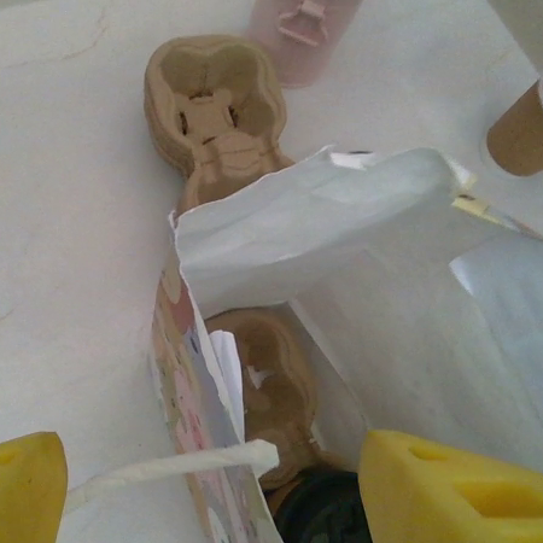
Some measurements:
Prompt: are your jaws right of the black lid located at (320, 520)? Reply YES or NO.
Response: NO

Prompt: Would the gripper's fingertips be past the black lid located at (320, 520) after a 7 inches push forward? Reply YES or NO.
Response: YES

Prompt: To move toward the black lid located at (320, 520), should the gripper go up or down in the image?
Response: down

